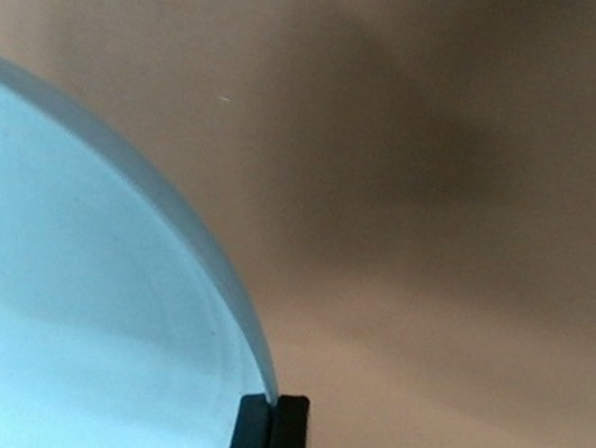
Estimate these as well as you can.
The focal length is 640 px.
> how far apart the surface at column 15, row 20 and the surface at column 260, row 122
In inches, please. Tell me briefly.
About 5.9 in, straight-line.
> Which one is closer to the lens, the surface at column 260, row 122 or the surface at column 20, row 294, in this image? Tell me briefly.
The surface at column 20, row 294 is closer.
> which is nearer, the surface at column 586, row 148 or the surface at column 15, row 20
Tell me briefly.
I'd say the surface at column 586, row 148.
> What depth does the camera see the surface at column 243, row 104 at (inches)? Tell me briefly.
10.7 in, roughly.
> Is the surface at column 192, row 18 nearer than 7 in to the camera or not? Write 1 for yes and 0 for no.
0
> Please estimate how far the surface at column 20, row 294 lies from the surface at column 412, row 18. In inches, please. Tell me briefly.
roughly 6.0 in
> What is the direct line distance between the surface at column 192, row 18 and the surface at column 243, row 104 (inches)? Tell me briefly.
roughly 1.6 in
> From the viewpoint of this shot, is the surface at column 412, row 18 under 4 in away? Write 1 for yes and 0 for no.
0
